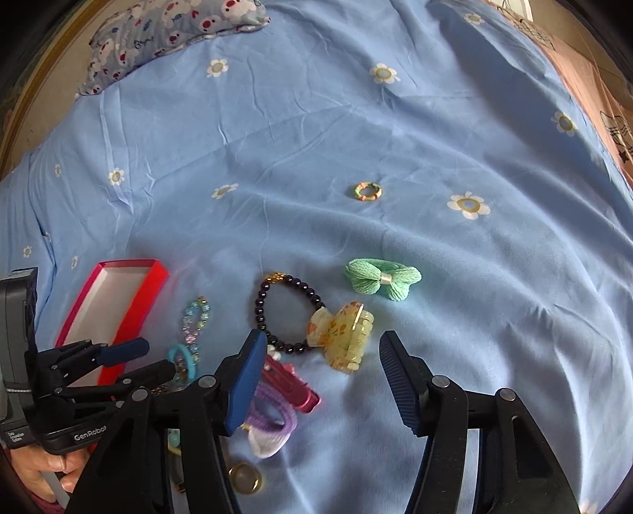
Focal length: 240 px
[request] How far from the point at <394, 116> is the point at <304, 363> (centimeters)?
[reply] 36.7 centimeters
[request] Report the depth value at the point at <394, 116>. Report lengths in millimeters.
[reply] 314 millimeters
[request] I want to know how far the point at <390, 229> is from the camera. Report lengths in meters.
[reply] 0.188 meters
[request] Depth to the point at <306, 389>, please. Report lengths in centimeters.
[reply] 12.9 centimeters
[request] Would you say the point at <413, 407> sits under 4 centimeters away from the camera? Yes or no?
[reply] No
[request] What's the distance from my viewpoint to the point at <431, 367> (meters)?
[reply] 0.127 meters
